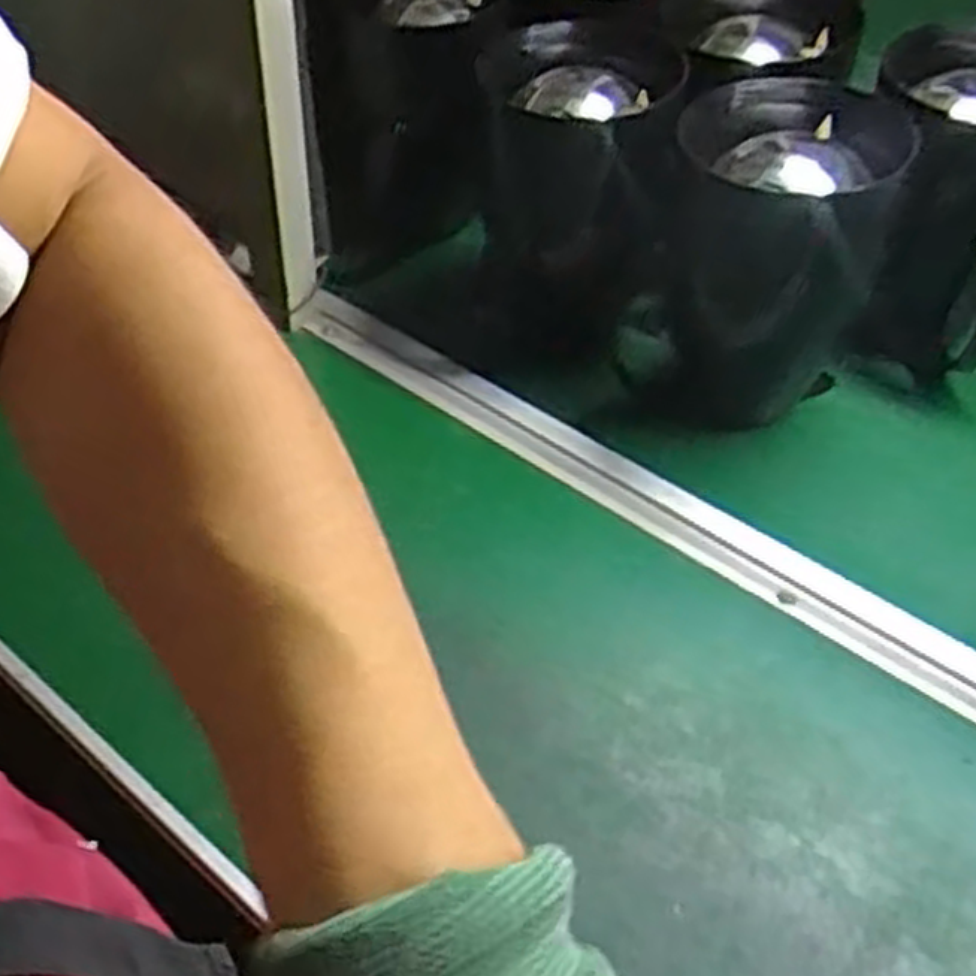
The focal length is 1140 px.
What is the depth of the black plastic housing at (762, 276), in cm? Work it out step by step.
Edge pixels: (804, 77), (757, 428)
Actual size ≈ 22.4 cm
Apparent size = √((804 − 757)² + (428 − 77)²) = 354 px
Distance = focal length × actual size / apparent size = 1140 × 22.4 / 354 = 72.1 cm
